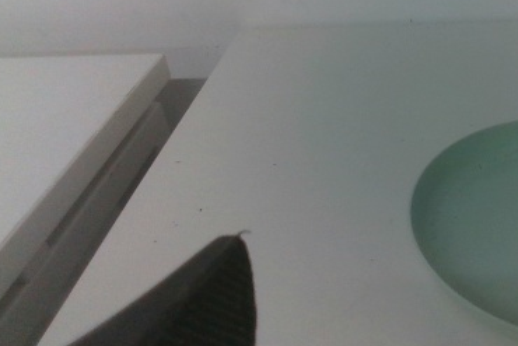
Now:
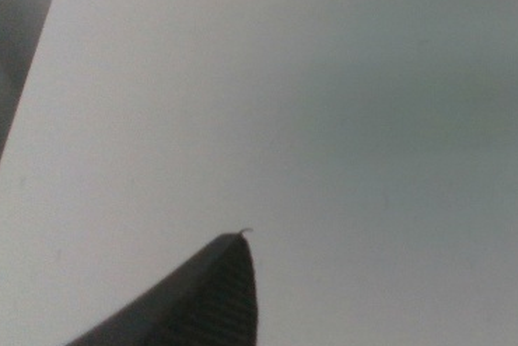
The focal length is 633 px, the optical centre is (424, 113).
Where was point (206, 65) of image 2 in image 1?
[342, 94]
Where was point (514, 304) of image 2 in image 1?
out of view
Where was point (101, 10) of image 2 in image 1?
[256, 64]
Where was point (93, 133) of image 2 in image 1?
[238, 138]
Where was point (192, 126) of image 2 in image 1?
[326, 132]
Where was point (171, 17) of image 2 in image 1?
[314, 66]
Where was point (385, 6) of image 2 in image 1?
[507, 52]
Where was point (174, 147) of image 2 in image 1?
[309, 146]
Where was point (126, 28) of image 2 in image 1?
[275, 74]
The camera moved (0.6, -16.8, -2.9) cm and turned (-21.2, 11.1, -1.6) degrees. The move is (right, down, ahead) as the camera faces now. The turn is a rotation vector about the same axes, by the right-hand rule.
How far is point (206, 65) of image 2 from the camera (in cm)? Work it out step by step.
In image 1: (342, 94)
Lens distortion: small
With the camera's turn undone = (342, 94) rotated by (21.2, -11.1, 1.6) degrees = (202, -167)
Shift in y = -167 - 65 = -232 px
Pixels from centre = -167 - 113 = -280 px
Depth = (focal length * move down - pixels from centre * move ahead) / shift = (633 * (-16.8) - (-280) * (-2.9)) / (-232) = (-10634.4 - 812) / (-232) = -11446.4 / (-232) = 49.3 cm
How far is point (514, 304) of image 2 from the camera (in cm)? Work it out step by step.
In image 1: out of view, so can't triangulate
Depth by eye ~ 39.8 cm
